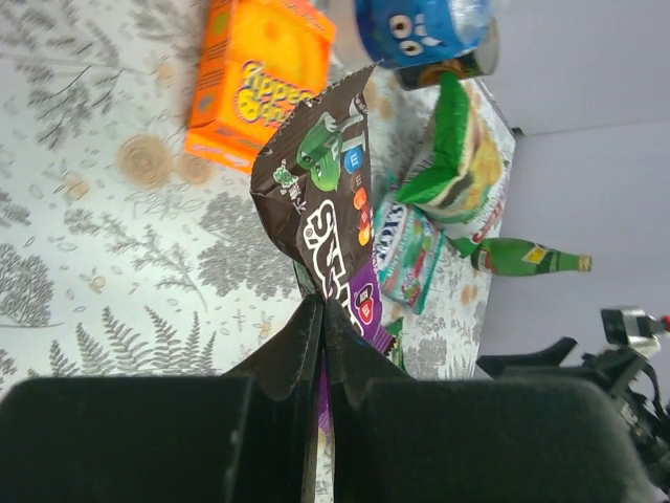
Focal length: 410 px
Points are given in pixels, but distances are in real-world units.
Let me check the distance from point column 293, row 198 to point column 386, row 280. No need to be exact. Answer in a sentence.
The distance of point column 293, row 198 from point column 386, row 280 is about 421 millimetres.

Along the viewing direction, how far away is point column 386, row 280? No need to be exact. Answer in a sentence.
The estimated depth of point column 386, row 280 from the camera is 523 millimetres.

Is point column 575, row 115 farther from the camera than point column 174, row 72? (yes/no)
yes

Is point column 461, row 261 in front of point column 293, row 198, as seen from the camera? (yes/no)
no

